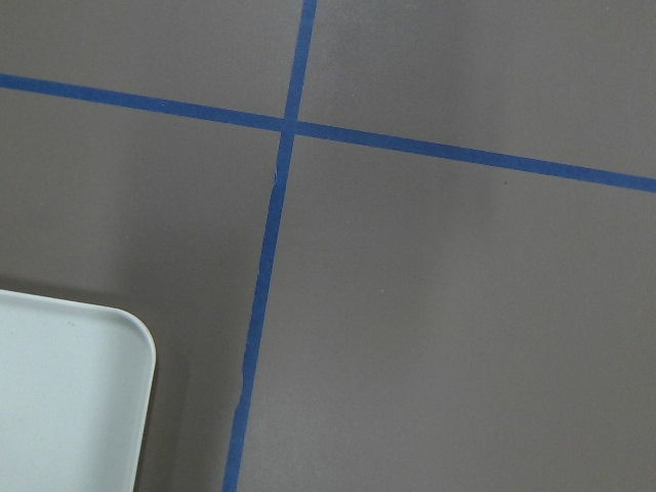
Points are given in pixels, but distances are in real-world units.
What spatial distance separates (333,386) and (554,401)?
16.2 centimetres

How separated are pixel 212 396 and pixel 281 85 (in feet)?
0.76

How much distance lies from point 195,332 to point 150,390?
5.0 centimetres

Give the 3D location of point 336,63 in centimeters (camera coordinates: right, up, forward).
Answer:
(0.6, 13.4, 35.1)

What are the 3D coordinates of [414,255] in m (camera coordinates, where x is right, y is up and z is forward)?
(0.063, -0.008, 0.347)

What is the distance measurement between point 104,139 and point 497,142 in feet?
0.95

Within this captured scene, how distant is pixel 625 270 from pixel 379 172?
0.20 meters

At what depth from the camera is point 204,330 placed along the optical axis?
13.40 inches

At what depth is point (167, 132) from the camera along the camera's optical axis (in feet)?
1.13

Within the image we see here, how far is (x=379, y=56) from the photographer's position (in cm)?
35.2

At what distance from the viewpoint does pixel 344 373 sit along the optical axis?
34.3 cm

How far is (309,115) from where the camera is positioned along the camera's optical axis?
13.74 inches

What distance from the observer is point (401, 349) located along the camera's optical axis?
0.34 meters

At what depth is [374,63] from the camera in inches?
13.84

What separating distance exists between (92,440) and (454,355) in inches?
10.42

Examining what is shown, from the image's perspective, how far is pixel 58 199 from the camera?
341 mm

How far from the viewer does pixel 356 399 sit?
13.47 inches

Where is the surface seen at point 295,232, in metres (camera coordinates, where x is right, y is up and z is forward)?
(-0.024, 0.009, 0.346)
